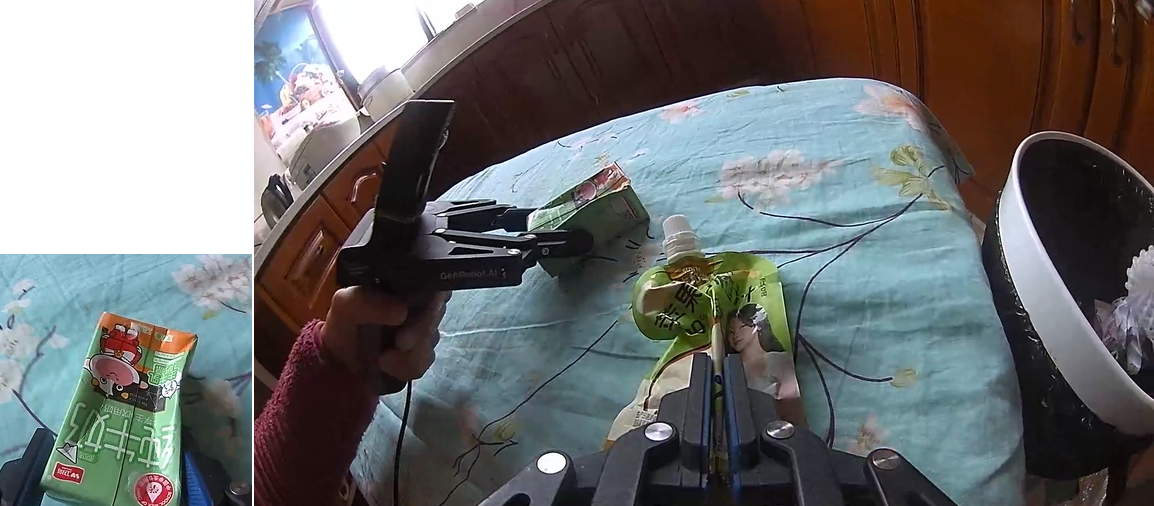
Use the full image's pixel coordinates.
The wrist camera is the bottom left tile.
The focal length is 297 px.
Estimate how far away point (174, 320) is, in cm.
14.9
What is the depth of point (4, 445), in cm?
10.8
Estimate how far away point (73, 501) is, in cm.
8.2
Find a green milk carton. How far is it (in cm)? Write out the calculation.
Location: (125, 424)
Edge pixels: (70, 403), (181, 431)
Size in the image = √((181 − 70)² + (431 − 403)²) = 114 px
Real size ≈ 3.8 cm
Distance from the camera = focal length × real size ÷ size in the image = 297 × 3.8 ÷ 114 = 9.9 cm
